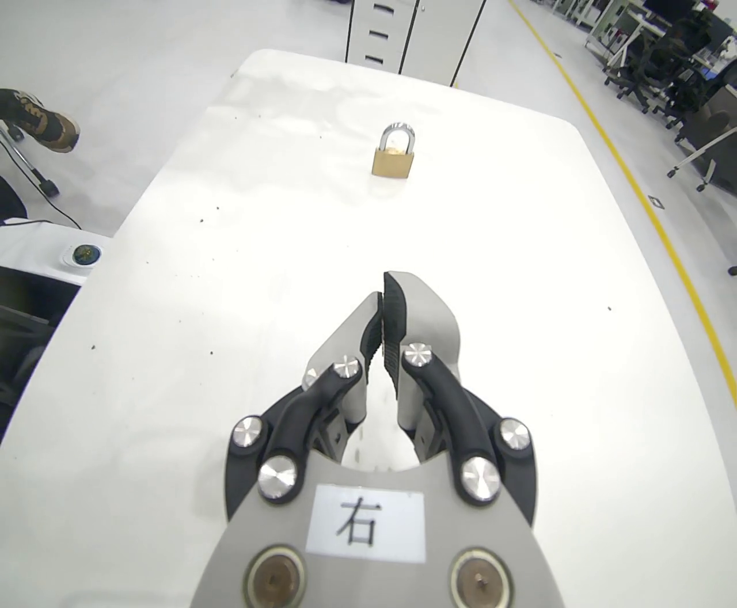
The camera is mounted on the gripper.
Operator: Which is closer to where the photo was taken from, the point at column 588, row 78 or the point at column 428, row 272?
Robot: The point at column 428, row 272
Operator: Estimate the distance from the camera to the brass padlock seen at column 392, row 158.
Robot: 31.3 centimeters
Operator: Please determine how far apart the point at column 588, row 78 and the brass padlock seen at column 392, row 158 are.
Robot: 413.0 centimeters
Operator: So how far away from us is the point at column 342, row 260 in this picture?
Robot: 25.8 centimeters
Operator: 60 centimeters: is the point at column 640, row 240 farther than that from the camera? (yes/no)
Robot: Yes
